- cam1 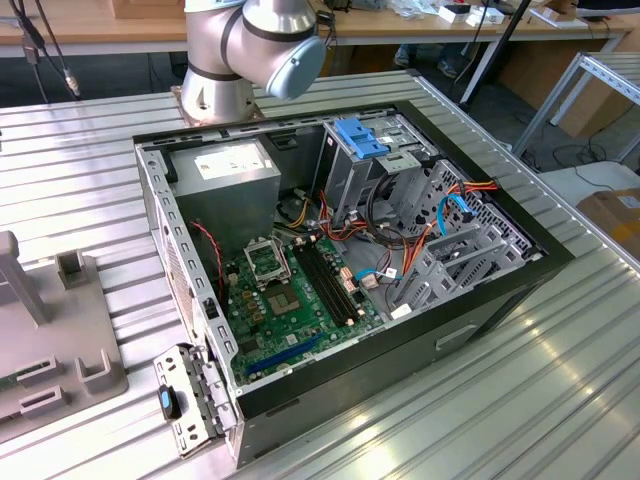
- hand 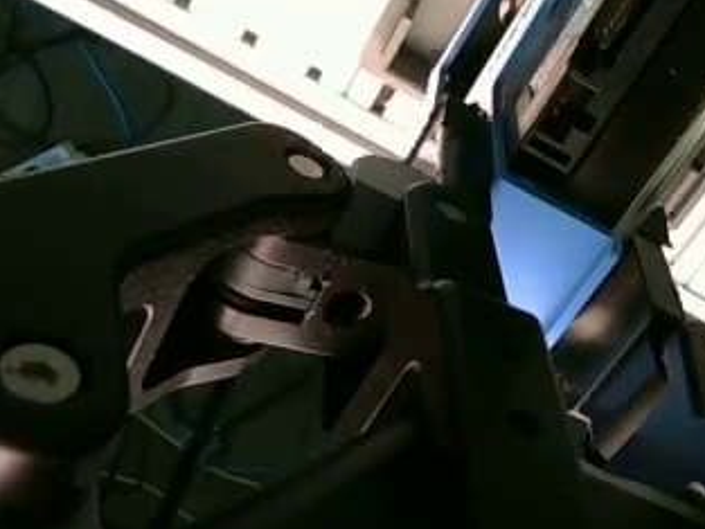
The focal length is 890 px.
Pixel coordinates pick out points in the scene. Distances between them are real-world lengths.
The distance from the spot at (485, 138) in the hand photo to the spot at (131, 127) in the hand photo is 52.1in.
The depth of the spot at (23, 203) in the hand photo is 3.4in.
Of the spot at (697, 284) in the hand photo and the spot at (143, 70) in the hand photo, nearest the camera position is the spot at (697, 284) in the hand photo.
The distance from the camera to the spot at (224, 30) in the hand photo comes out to 19.4in.
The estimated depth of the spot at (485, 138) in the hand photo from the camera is 5.7in.
